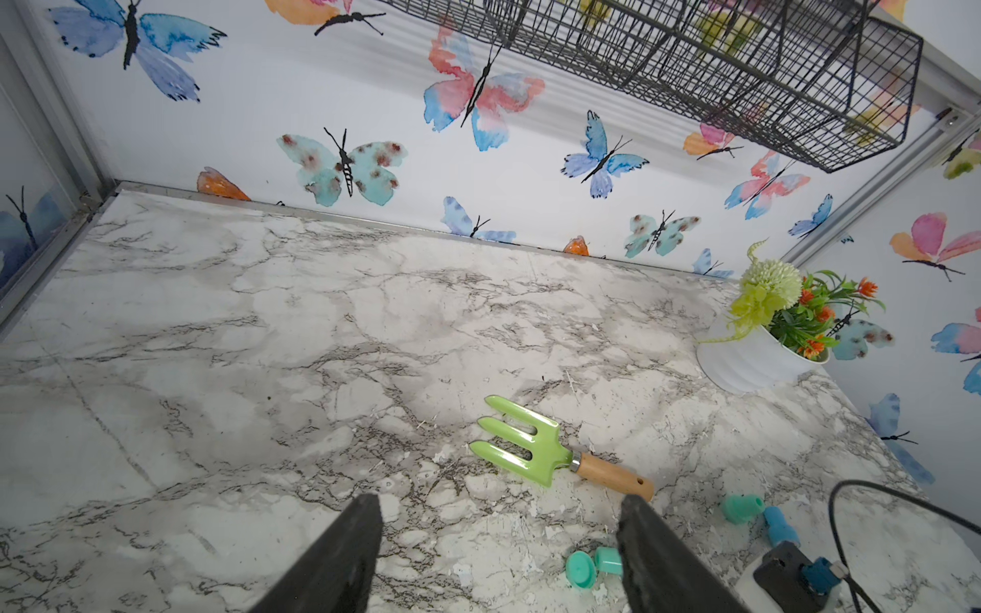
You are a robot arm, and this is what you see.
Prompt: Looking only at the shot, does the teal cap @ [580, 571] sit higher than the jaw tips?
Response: no

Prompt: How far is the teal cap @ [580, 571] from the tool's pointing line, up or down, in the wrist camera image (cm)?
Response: down: 24.1 centimetres

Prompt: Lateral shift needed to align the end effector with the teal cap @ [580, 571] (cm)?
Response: right: 7.6 centimetres

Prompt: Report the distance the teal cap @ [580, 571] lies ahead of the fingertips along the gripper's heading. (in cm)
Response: ~11.3 centimetres

